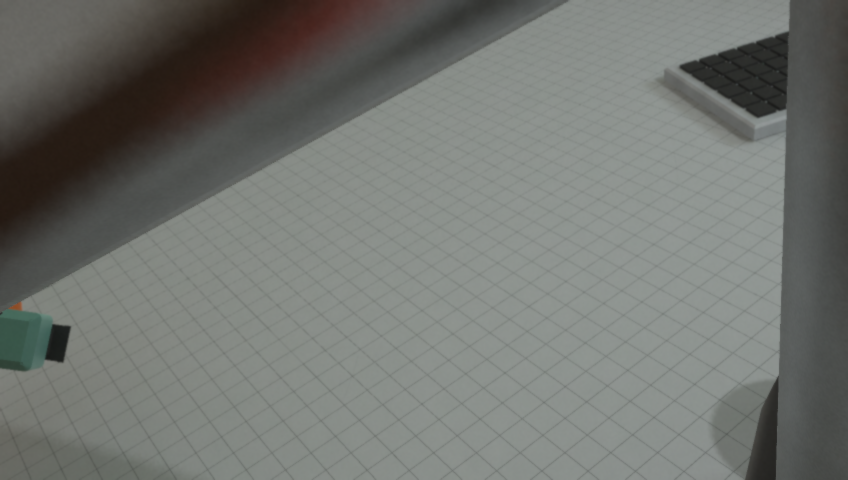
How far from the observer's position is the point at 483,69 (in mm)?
825

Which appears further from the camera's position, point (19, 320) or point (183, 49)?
point (19, 320)

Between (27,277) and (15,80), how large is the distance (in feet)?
0.183

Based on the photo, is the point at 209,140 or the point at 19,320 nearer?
the point at 209,140

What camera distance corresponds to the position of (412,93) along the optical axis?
2.653 feet

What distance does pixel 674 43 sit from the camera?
2.615 feet

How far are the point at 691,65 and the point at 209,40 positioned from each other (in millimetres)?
659

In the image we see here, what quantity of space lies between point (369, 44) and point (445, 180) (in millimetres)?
539

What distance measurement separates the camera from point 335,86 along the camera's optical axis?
0.455ft

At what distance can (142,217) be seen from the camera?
164 millimetres

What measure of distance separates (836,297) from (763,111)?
1.687 feet

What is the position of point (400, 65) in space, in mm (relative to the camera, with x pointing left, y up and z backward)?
(4, 29, -138)

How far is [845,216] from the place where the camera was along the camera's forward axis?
15.5 centimetres

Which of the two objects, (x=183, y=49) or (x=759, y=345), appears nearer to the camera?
(x=183, y=49)

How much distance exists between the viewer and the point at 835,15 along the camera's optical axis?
0.138m

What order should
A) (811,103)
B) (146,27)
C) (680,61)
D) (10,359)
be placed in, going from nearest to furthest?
(146,27) < (811,103) < (10,359) < (680,61)

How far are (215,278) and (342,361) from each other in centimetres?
15.0

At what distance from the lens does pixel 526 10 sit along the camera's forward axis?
0.438 ft

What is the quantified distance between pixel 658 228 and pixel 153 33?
0.488 meters

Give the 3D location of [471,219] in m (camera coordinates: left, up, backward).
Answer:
(-0.035, 0.015, -0.617)

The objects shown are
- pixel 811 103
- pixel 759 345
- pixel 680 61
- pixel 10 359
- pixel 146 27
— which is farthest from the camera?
pixel 680 61

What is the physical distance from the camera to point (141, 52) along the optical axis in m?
0.128

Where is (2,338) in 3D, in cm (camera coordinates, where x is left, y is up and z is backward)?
(19.1, -4.5, -37.4)
